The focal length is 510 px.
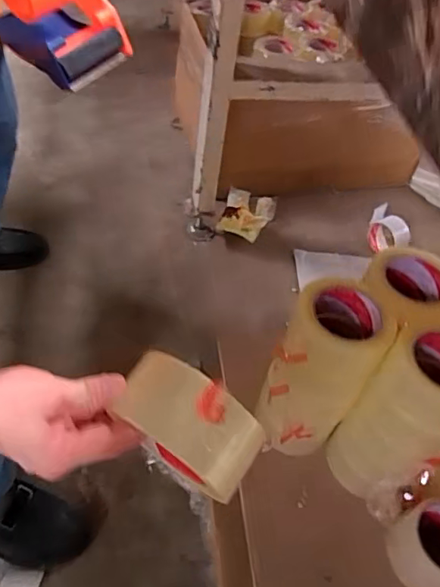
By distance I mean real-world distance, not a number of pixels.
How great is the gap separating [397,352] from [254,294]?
563 mm

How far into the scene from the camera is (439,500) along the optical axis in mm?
641

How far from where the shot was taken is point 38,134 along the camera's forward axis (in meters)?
1.30

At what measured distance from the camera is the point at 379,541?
2.285 feet

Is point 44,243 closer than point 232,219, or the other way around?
point 44,243

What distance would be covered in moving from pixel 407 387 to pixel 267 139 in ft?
2.48

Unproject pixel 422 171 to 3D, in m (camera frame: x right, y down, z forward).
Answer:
(0.516, -0.316, 1.349)

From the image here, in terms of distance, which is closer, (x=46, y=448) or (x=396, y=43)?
(x=396, y=43)

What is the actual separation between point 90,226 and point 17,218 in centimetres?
17.0

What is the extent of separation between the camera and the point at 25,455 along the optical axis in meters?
0.33

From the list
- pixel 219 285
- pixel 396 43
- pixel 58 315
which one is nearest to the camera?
pixel 396 43

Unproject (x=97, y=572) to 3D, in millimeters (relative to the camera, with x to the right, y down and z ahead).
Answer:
(-177, 394, 736)

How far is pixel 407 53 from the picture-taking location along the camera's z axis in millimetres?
273

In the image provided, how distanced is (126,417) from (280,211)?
893 mm

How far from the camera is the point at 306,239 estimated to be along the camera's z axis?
3.939 ft

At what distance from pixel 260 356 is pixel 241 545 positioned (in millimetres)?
422

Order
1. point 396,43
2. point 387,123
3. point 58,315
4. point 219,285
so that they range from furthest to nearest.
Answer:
point 387,123 > point 219,285 > point 58,315 > point 396,43

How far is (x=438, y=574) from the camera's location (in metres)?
0.61

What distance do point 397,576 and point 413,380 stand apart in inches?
11.19

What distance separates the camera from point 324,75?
92.4 centimetres

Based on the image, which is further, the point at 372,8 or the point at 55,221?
the point at 55,221

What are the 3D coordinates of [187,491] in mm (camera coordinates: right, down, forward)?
(-53, 302, 804)

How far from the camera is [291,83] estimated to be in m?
0.91
